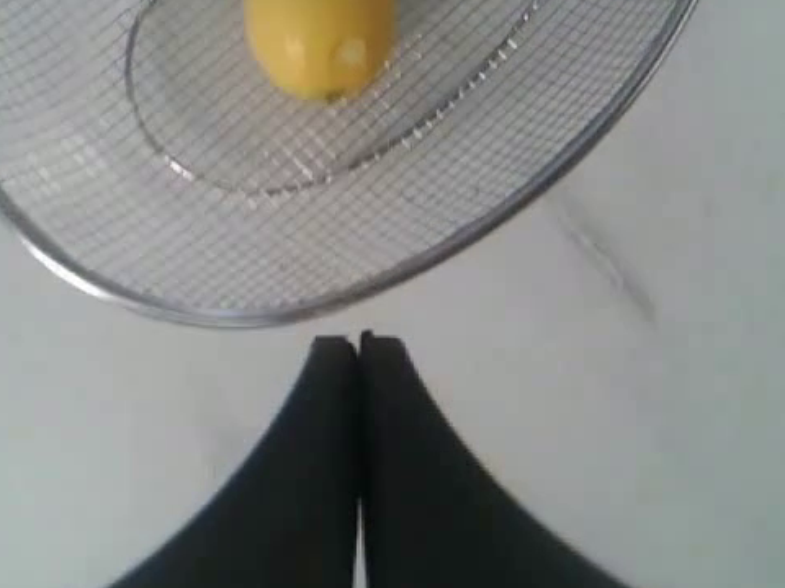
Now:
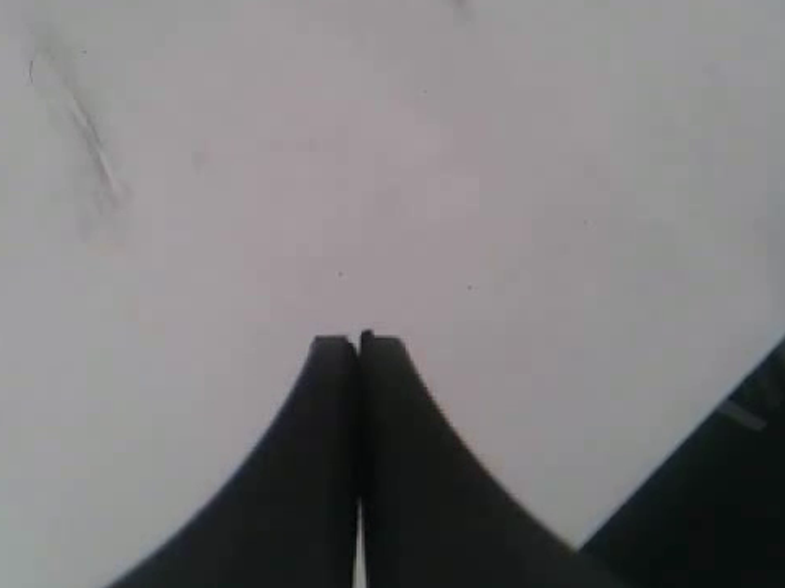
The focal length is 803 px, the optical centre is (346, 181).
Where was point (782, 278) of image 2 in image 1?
out of view
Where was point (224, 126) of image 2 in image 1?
hidden
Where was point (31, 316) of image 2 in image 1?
out of view
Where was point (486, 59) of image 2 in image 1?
[681, 380]
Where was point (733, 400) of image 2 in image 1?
out of view
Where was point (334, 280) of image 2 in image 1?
out of view
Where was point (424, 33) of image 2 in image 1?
[611, 360]
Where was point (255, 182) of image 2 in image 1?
hidden
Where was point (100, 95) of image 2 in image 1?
hidden
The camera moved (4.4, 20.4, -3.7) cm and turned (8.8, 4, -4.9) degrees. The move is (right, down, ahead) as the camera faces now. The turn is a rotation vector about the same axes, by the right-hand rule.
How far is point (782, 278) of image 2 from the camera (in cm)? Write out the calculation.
In image 1: out of view, so can't triangulate
Depth by eye ~ 37.6 cm
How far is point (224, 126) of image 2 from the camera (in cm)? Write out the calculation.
In image 1: hidden, so can't triangulate
Depth by eye ~ 34.2 cm
